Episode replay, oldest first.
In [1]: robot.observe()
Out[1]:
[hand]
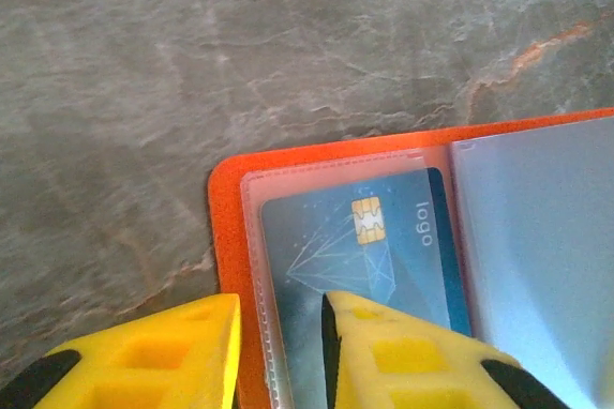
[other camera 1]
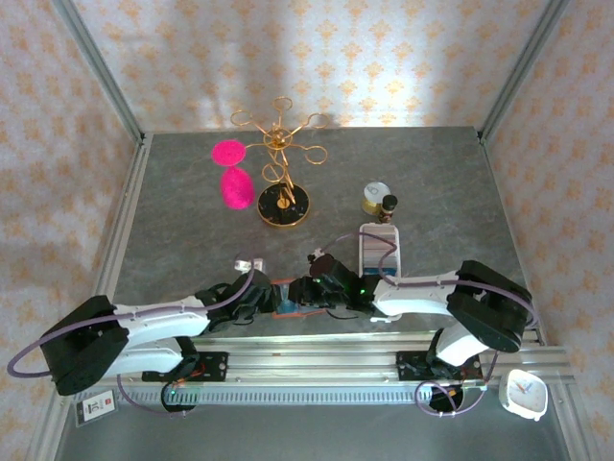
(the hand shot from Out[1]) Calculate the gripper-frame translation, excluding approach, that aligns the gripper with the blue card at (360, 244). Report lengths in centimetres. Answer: 2.2 centimetres right, then 0.5 centimetres up
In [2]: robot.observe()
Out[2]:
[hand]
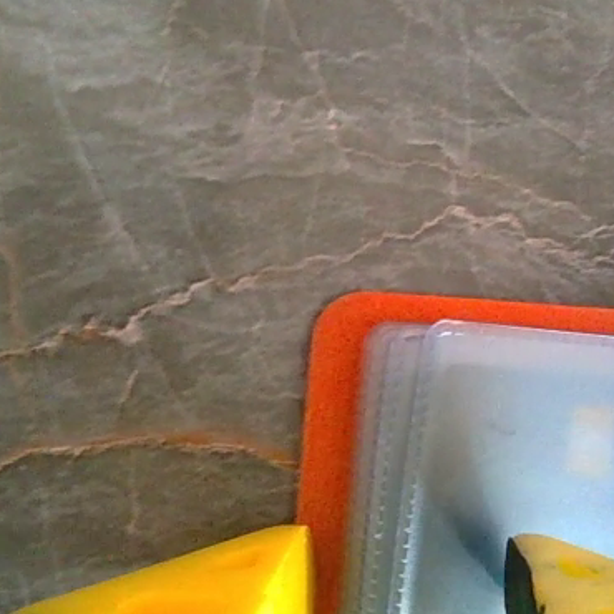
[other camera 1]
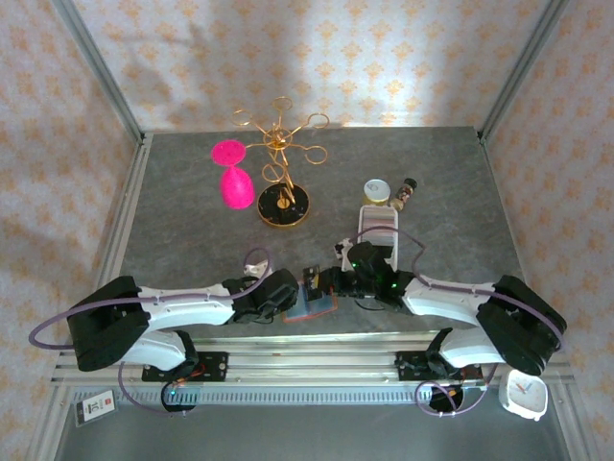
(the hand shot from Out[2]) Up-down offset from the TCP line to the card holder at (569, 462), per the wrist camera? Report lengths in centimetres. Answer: 0.9 centimetres up
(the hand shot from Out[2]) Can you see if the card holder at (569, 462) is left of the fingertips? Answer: no
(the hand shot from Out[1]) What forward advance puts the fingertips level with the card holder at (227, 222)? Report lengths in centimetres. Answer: approximately 1.2 centimetres
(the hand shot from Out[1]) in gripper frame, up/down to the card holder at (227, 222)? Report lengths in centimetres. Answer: 1.6 centimetres up
